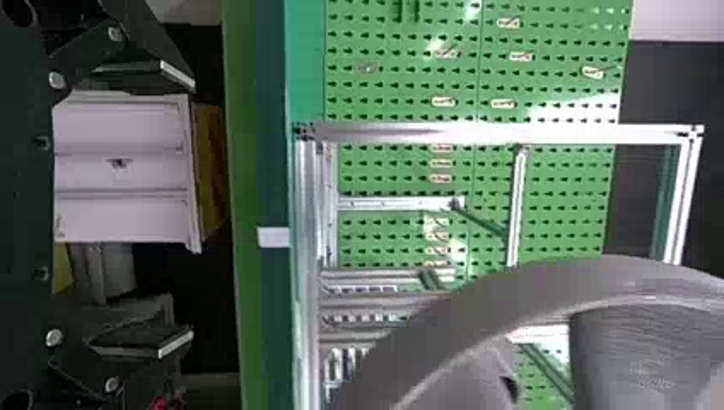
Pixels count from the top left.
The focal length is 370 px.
The point at (427, 43) is how far from the camera in feet? about 3.9 ft
Along the viewing direction, how far away is the point at (429, 48) in feet? about 3.9 ft
Now find how far the point at (238, 67) is from the point at (427, 43). In feet, please. about 2.9 ft
Tell me how far into the scene the point at (653, 53) sits, measured from the camera. In feet, please. about 4.2 ft
